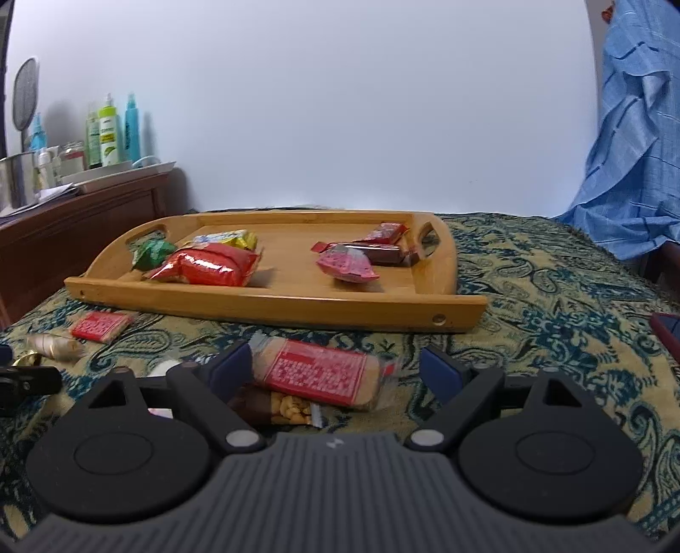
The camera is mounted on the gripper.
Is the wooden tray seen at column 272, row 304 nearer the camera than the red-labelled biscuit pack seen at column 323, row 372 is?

nope

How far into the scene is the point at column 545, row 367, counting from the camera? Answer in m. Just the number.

0.157

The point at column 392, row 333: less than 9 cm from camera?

nope

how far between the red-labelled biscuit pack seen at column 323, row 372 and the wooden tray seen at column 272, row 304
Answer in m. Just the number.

0.074

